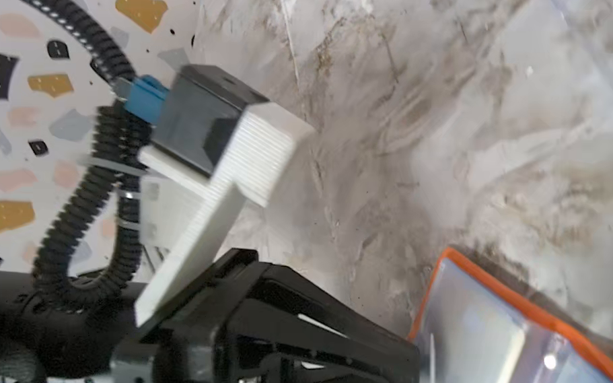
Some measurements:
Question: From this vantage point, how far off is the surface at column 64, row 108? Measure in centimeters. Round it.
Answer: about 67 centimeters

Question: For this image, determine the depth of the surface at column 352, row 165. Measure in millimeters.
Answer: about 292 millimeters

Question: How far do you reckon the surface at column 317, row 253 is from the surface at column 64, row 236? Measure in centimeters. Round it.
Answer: about 16 centimeters

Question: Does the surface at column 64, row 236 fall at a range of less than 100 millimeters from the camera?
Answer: no

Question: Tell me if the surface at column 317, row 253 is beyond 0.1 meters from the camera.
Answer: yes

